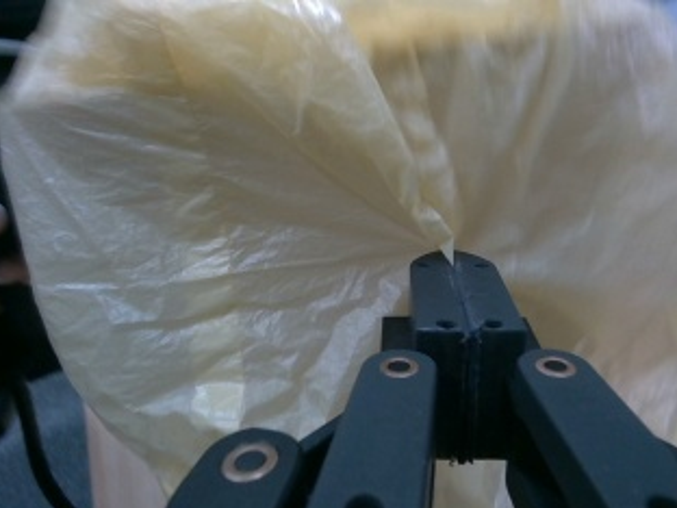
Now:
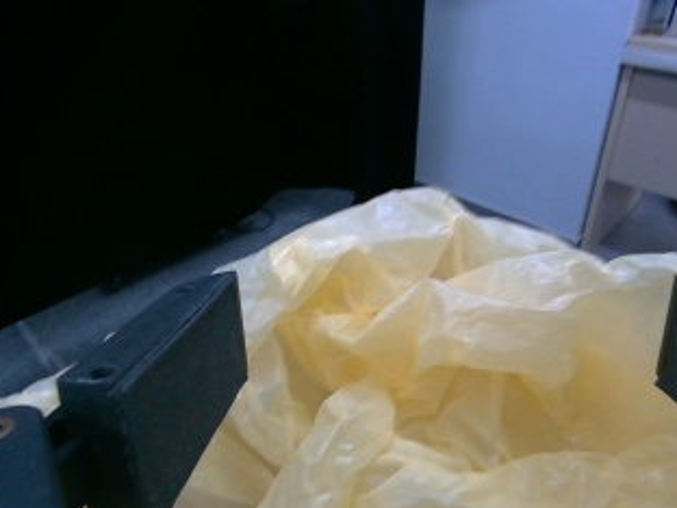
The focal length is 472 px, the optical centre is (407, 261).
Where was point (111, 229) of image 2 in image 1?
hidden
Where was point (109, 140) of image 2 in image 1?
hidden
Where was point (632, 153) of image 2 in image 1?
out of view
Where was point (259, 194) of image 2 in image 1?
hidden
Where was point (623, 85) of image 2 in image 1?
out of view
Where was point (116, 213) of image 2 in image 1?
hidden
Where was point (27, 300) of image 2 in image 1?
hidden
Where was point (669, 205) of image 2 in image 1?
out of view
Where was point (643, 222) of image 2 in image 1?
out of view
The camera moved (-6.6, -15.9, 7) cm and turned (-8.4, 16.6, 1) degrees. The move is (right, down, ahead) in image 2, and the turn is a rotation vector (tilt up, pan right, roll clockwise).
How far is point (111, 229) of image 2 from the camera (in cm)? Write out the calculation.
Match in image 1: hidden, so can't triangulate
Estimated depth ≈ 126.1 cm
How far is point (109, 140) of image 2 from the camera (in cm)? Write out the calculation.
Match in image 1: hidden, so can't triangulate
Estimated depth ≈ 116.2 cm
